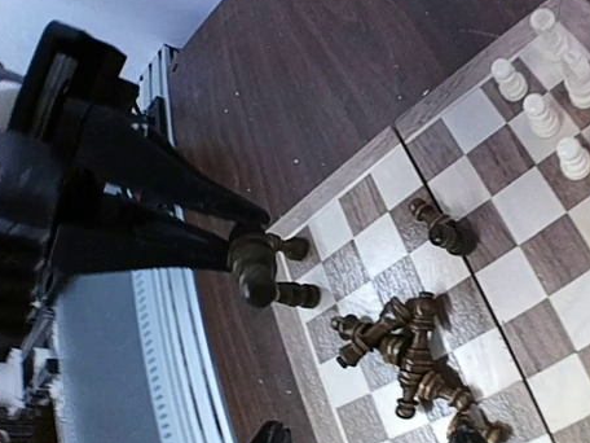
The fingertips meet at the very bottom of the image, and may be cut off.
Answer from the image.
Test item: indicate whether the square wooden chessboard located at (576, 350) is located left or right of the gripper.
right
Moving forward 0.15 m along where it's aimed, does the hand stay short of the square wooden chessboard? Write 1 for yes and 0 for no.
0
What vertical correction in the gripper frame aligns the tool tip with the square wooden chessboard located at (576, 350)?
down 0.049 m
